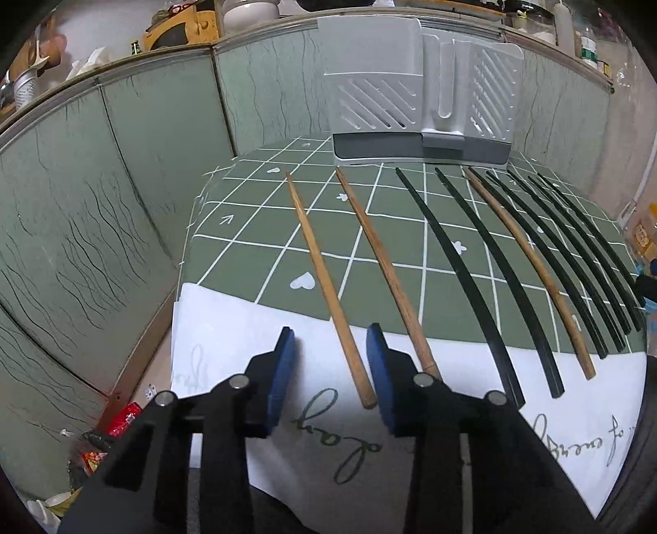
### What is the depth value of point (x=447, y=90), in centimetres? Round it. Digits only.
20

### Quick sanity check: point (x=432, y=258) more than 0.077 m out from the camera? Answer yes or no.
Yes

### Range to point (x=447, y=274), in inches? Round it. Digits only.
6

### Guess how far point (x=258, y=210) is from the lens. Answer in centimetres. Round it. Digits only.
22

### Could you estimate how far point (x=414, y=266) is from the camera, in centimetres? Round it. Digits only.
15

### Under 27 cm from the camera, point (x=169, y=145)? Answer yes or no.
No

